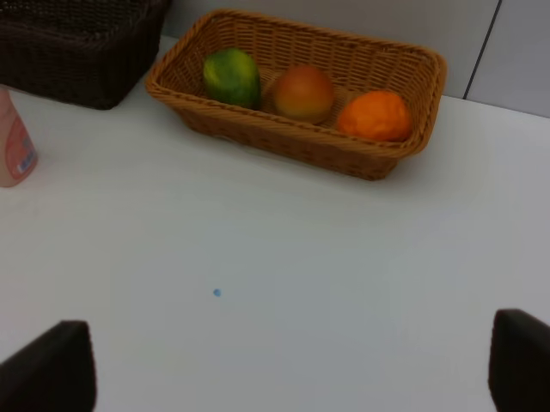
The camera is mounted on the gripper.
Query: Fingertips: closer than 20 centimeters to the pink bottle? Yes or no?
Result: No
